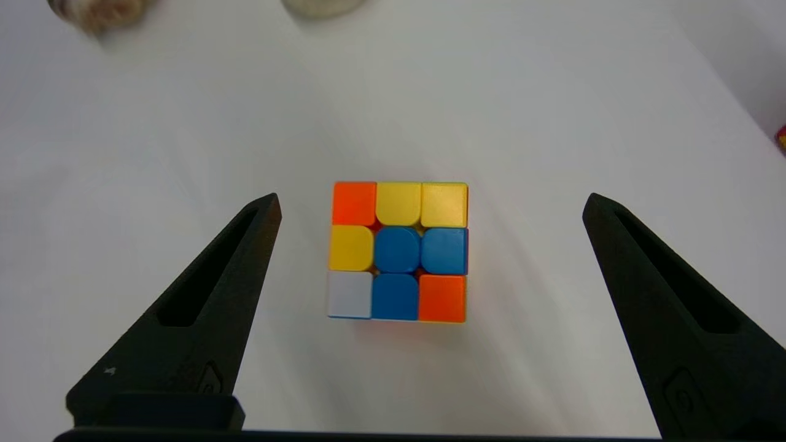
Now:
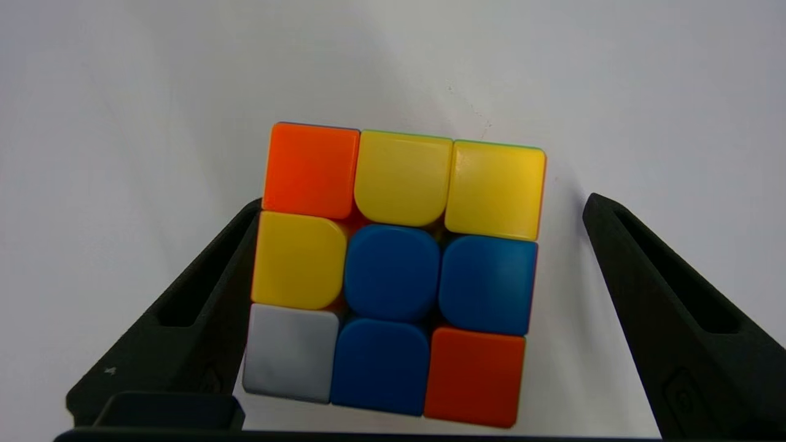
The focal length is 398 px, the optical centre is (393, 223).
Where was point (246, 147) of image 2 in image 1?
[308, 215]
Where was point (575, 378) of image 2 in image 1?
[546, 354]
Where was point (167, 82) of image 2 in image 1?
[254, 177]
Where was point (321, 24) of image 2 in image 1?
[351, 130]
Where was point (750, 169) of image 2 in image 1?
[653, 198]
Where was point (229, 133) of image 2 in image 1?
[296, 206]
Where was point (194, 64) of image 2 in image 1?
[271, 163]
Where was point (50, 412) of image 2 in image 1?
hidden
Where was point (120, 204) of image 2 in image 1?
hidden
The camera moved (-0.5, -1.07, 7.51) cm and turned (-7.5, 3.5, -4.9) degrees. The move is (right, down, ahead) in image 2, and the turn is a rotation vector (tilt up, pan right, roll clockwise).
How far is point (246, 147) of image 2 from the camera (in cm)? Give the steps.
In image 1: (308, 215)
Lens distortion: small
Without the rotation = (308, 215) rotated by (7.5, -3.5, 4.9) degrees = (284, 153)
Shift in x = 284 - 246 = 38 px
Pixels from centre = 284 - 393 = -109 px
Depth = (focal length × move right - pixels from centre × move ahead) / shift = (398 × (-0.5) - (-109) × 7.51) / 38 = (-199 - (-818.59)) / 38 = 619.59 / 38 = 16.3 cm
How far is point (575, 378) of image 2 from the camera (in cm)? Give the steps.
In image 1: (546, 354)
Lens distortion: small
Without the rotation = (546, 354) rotated by (7.5, -3.5, 4.9) degrees = (505, 307)
Shift in y = 307 - 378 = -71 px
Pixels from centre = 307 - 223 = 84 px
Depth = (focal length × move down - pixels from centre × move ahead) / shift = (398 × (-1.07) - 84 × 7.51) / (-71) = (-425.86 - 630.84) / (-71) = -1056.7 / (-71) = 14.9 cm
